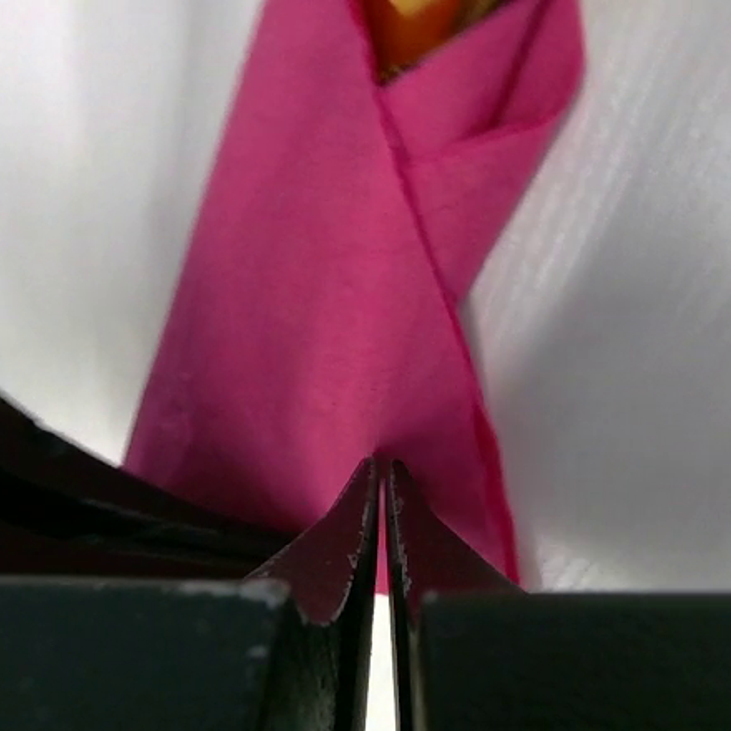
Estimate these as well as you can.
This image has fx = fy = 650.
Q: Sideways, where's the pink paper napkin at (359, 203) compared to the fingertips? In centimetres, please.
A: left: 0.4 centimeters
Q: How far does the arm still need to advance before the fingertips are even with the pink paper napkin at (359, 203)? In centimetres, please.
A: 3.0 centimeters
